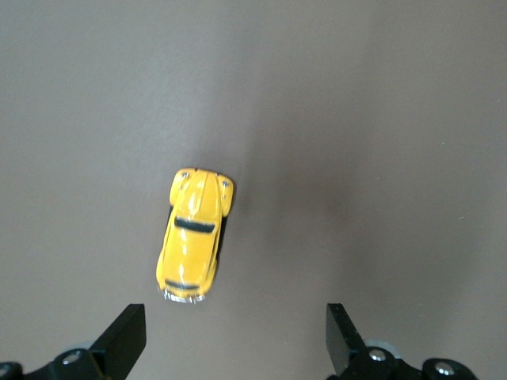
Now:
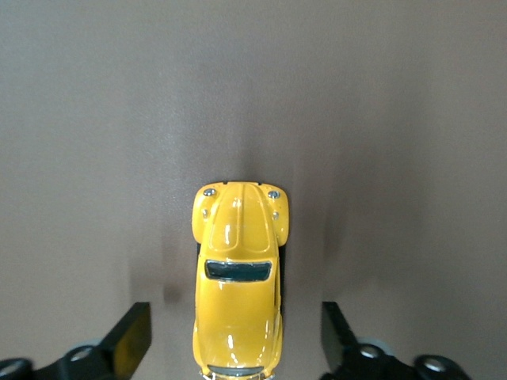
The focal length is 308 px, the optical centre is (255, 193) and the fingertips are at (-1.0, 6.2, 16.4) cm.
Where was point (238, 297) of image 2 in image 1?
[192, 242]
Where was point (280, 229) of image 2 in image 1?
[225, 206]
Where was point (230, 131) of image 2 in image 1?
[205, 136]
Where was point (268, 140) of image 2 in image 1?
[229, 147]
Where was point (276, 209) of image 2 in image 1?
[224, 193]
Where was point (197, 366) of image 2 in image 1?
[156, 281]
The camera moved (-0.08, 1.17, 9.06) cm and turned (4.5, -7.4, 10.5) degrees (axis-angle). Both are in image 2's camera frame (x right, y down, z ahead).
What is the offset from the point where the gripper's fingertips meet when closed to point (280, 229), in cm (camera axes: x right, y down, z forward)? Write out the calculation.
Match in image 1: (225, 206)
Lens distortion: small, but the point shifts too little to triangulate reliably
Estimated depth ≈ 14.6 cm
Right of the camera = (x - centre x) * depth / focal length = (280 - 255) * 14.6 / 308 = 1.2 cm
Down from the camera = (y - centre y) * depth / focal length = (229 - 193) * 14.6 / 308 = 1.7 cm
Offset = (right, down, depth) - fingertips = (1.2, 1.7, 14.6) - (-1.0, 6.2, 16.4) = (2.2, -4.5, -1.8) cm
Between the fingers? no
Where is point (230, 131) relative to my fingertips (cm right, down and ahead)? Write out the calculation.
Match in image 1: (205, 136)
Lens distortion: small
Without the rotation = (205, 136) rotated by (-4.5, 7.4, -10.5) degrees = (238, 167)
Shift in y = 167 - 131 = 36 px
Pixels from centre = 167 - 193 = -26 px
Depth = (focal length * move down - pixels from centre * move ahead) / shift = (308 * 1.17 - (-26) * 9.06) / 36 = (360.36 - (-235.56)) / 36 = 595.92 / 36 = 16.6 cm
Right of the camera = (x - centre x) * depth / focal length = (230 - 255) * 16.6 / 308 = -1.3 cm
Down from the camera = (y - centre y) * depth / focal length = (131 - 193) * 16.6 / 308 = -3.3 cm
Offset = (right, down, depth) - fingertips = (-1.3, -3.3, 16.6) - (-1.0, 6.2, 16.4) = (-0.3, -9.5, 0.2) cm
Between the fingers? no
